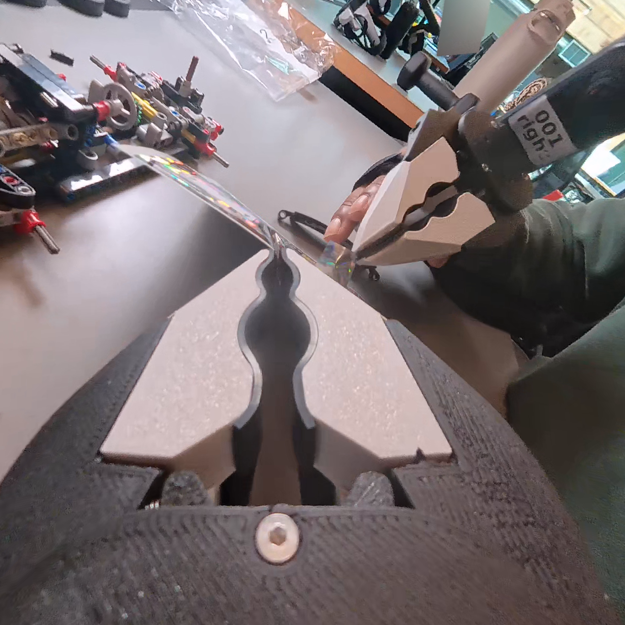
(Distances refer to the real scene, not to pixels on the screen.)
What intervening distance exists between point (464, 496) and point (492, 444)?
0.042 feet

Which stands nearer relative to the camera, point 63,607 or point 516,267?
point 63,607

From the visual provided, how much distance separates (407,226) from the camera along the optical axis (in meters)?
0.200

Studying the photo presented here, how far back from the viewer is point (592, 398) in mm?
287

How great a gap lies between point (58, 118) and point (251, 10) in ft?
1.719

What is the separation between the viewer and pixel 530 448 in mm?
302

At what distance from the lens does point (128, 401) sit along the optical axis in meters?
0.072

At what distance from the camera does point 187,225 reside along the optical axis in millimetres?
236

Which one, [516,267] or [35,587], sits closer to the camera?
[35,587]

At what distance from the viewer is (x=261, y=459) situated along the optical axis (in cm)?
17.6

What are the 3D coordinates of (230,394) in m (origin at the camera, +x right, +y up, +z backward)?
(-0.017, -0.016, -0.076)

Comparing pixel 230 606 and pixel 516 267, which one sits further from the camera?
pixel 516 267

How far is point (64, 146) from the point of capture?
0.595 ft

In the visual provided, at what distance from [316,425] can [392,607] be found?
1.14 inches

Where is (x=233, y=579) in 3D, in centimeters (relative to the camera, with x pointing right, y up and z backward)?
(-1.0, -3.3, -4.8)

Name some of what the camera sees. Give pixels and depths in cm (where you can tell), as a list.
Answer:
- small shiny sticker (335, 261): 18.3 cm
- empty clear bag (250, 33)

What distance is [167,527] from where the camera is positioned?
0.170 feet

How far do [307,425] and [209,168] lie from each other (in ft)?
0.894
